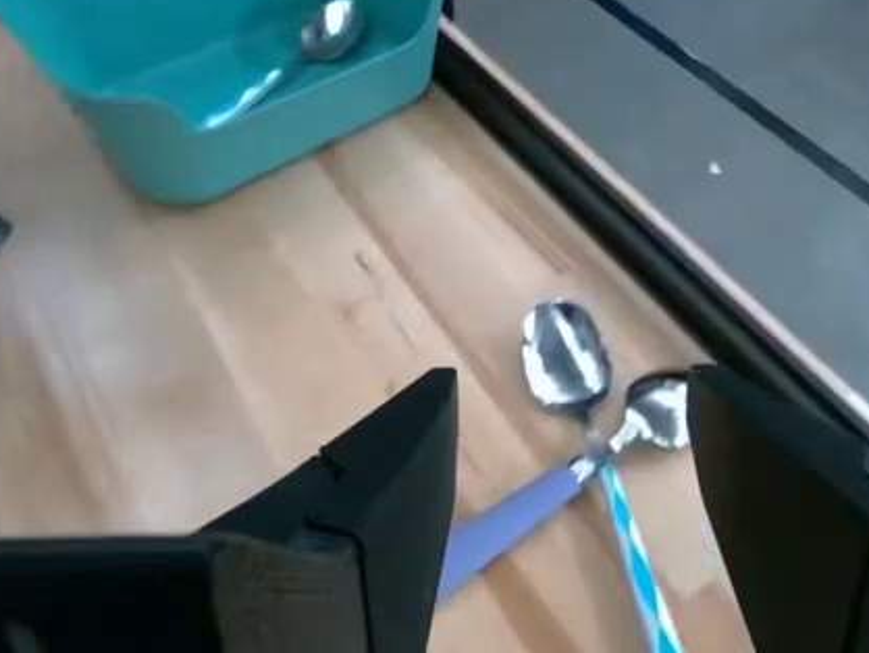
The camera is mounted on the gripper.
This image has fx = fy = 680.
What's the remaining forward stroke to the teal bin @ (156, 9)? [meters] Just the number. 0.332
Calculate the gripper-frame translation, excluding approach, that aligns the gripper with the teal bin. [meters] left 0.223, then up 0.067
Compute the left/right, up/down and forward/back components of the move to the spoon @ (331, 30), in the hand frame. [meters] left 0.125, then up 0.055, then forward 0.354
